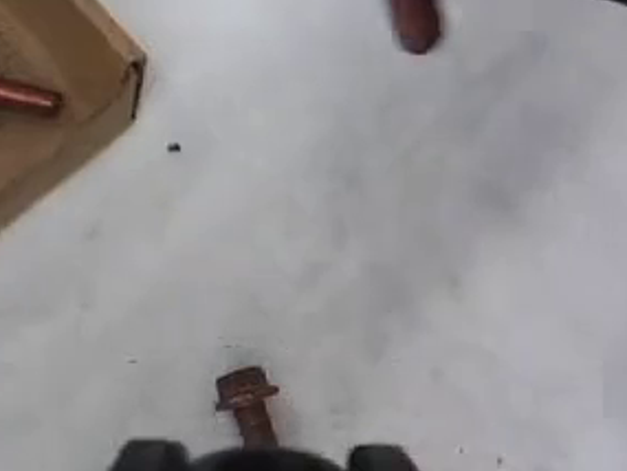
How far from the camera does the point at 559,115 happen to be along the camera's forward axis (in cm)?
39.1

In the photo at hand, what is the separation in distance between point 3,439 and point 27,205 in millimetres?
72

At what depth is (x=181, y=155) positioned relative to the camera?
35.8 centimetres

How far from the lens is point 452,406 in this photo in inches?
13.68

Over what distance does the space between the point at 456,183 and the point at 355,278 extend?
51 millimetres

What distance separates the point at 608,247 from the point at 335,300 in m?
0.10

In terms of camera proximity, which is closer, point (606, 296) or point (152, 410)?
point (152, 410)

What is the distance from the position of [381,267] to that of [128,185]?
8.7 cm

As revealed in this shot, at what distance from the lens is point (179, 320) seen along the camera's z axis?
0.34m

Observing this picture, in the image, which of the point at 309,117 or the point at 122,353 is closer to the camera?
the point at 122,353

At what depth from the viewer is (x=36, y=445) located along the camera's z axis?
0.32m

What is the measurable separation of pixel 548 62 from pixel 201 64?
0.13 metres

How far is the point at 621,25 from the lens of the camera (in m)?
0.41

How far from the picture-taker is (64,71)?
1.165 feet

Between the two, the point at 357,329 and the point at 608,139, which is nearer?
the point at 357,329

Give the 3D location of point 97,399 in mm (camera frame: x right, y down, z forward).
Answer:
(-65, 50, 326)

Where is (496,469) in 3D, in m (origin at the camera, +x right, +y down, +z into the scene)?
(0.057, 0.073, 0.343)

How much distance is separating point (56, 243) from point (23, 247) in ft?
0.03

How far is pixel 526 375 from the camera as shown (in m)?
0.36

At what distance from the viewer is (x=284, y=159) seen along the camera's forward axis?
365 millimetres

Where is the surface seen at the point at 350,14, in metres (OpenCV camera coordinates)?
(0.013, -0.079, 0.389)
